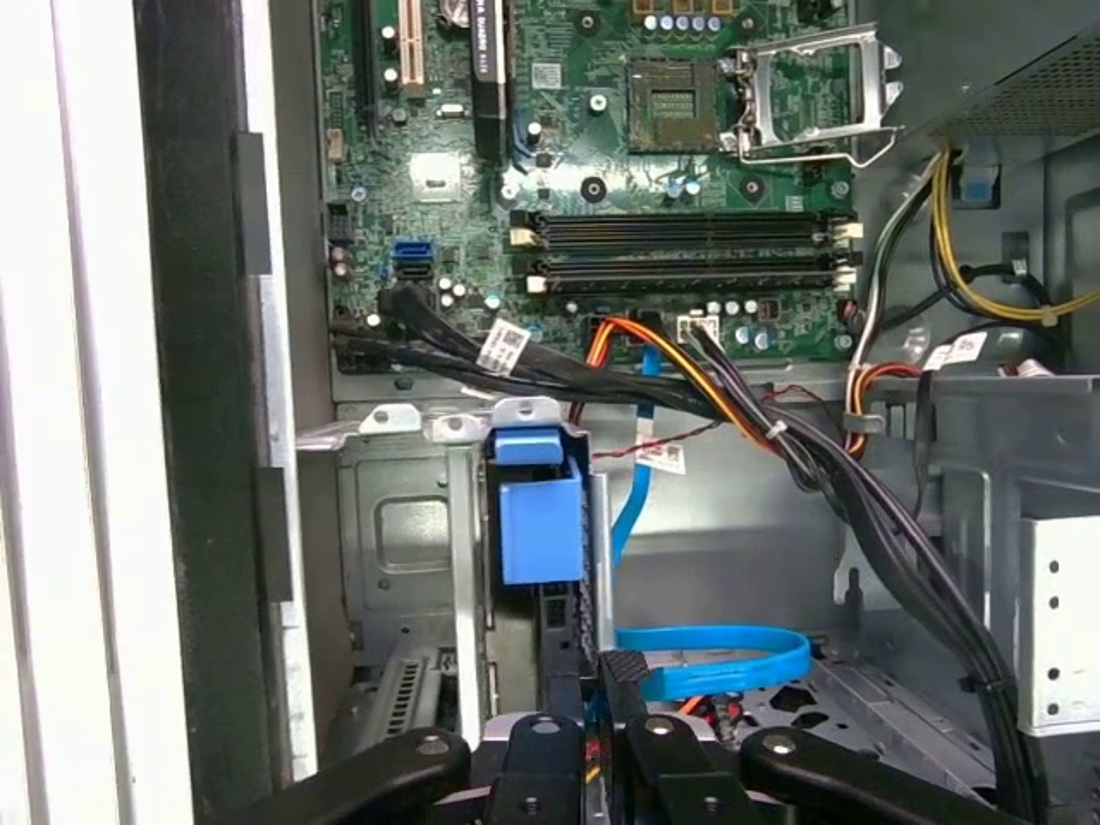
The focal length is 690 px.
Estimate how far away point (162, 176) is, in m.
0.147
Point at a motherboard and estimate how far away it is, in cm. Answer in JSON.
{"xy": [528, 162], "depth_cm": 30.9}
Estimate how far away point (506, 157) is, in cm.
30.7
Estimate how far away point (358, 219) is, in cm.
30.2
